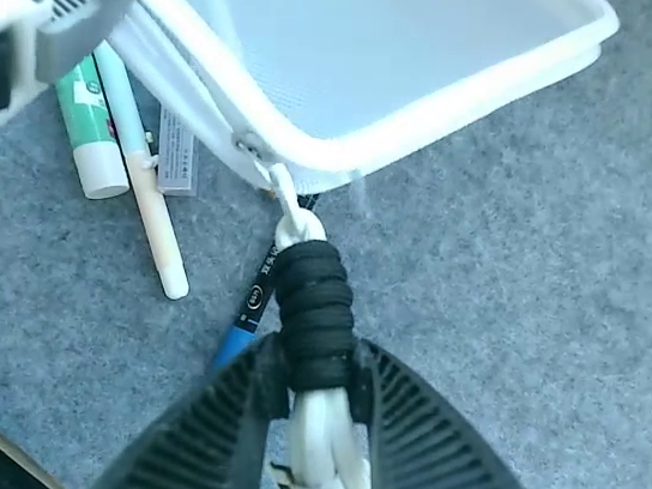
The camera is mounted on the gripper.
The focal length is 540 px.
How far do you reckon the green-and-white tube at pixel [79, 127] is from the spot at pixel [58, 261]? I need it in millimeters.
64 mm
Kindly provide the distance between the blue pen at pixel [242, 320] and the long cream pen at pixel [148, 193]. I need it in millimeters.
73 mm
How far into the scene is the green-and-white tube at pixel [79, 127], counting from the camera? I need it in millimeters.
247 mm
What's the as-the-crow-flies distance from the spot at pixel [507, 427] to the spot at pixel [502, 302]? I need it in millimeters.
61 mm
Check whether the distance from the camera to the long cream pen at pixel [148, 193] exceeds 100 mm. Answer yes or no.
Yes
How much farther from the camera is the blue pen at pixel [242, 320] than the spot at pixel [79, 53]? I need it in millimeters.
90 mm
